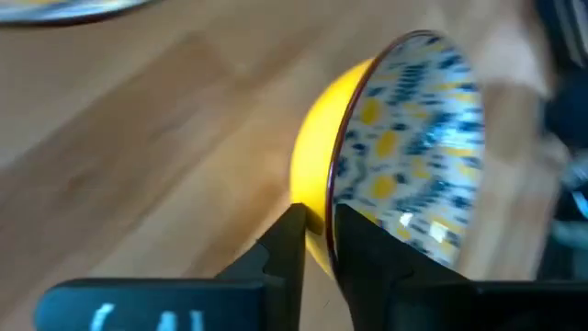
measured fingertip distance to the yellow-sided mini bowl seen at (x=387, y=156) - 8 cm.
